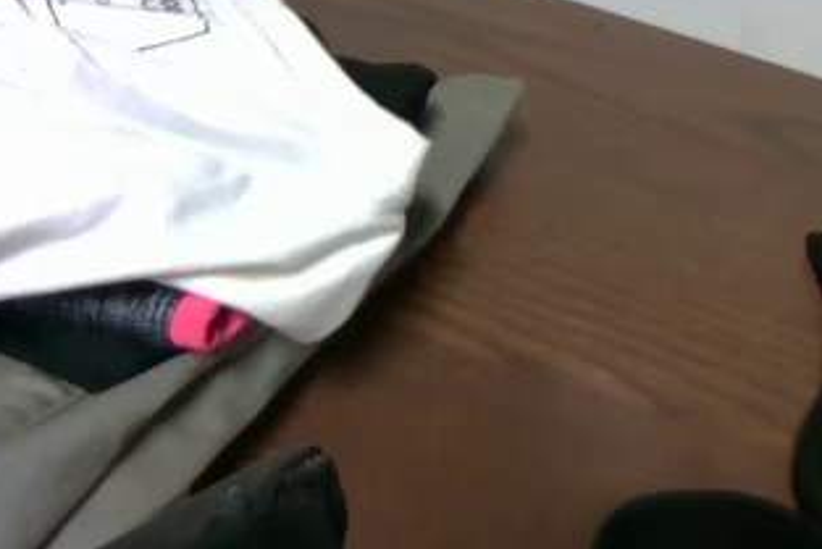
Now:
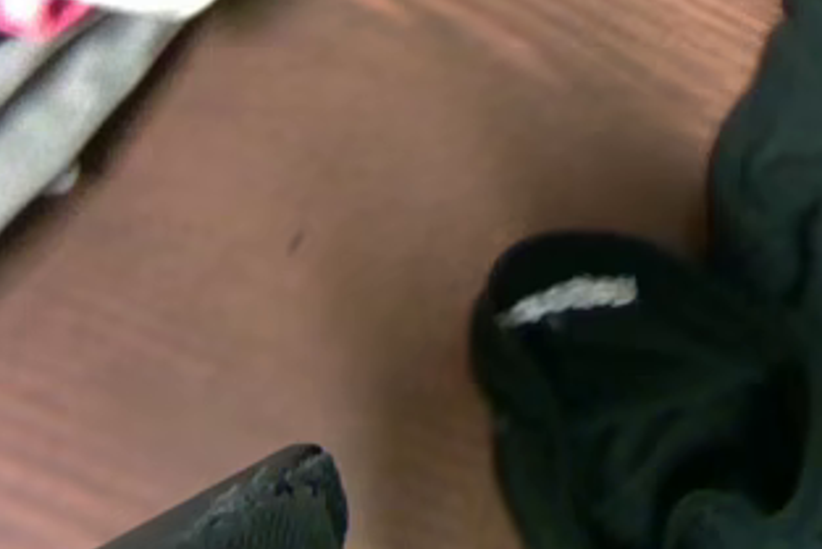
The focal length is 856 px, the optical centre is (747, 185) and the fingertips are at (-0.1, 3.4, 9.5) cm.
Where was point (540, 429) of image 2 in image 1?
out of view
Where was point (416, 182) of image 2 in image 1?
[510, 504]
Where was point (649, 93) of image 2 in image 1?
[728, 406]
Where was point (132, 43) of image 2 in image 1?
[260, 375]
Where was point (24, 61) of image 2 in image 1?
[176, 381]
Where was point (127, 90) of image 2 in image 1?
[249, 420]
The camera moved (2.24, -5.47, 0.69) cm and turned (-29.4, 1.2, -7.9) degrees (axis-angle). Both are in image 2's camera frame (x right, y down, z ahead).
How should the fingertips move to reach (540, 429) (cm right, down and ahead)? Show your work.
In image 1: out of view, so can't triangulate
Estimated depth ≈ 25.4 cm
Right of the camera = (x − centre x) × depth / focal length = (540 − 747) × 25.4 / 856 = -6.1 cm
Down from the camera = (y − centre y) × depth / focal length = (429 − 185) × 25.4 / 856 = 7.2 cm
From the fingertips = (right, down, depth) − fingertips = (-6.1, 7.2, 25.4) − (-0.1, 3.4, 9.5) = (-6.0, 3.8, 15.9) cm
Between the fingers? no
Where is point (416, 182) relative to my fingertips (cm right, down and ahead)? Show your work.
In image 1: (510, 504)
Lens distortion: small
Corrected for the turn = (510, 504) rotated by (29.4, -1.2, 7.9) degrees = (491, 16)
Parallax in y = 16 − 182 = -166 px
Pixels from centre = 16 − 185 = -169 px
Depth = (focal length × move down − pixels from centre × move ahead) / parallax = (856 × (-5.47) − (-169) × 0.69) / (-166) = (-4682.32 − (-116.61)) / (-166) = -4565.71 / (-166) = 27.5 cm
Right of the camera = (x − centre x) × depth / focal length = (416 − 747) × 27.5 / 856 = -10.6 cm
Down from the camera = (y − centre y) × depth / focal length = (182 − 185) × 27.5 / 856 = -0.1 cm
From the fingertips = (right, down, depth) − fingertips = (-10.6, -0.1, 27.5) − (-0.1, 3.4, 9.5) = (-10.5, -3.5, 18.0) cm
Between the fingers? no
